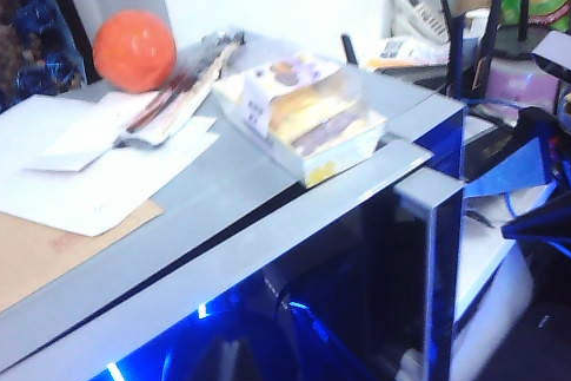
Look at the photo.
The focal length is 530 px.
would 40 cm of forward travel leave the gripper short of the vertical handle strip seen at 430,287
No.
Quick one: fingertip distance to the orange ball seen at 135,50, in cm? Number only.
42.4
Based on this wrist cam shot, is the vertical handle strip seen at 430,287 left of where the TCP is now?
No.
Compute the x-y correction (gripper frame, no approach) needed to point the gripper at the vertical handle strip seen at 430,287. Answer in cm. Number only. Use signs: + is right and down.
[11.8, 21.6]
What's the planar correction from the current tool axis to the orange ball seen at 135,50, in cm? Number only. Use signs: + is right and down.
[-12.7, 9.0]
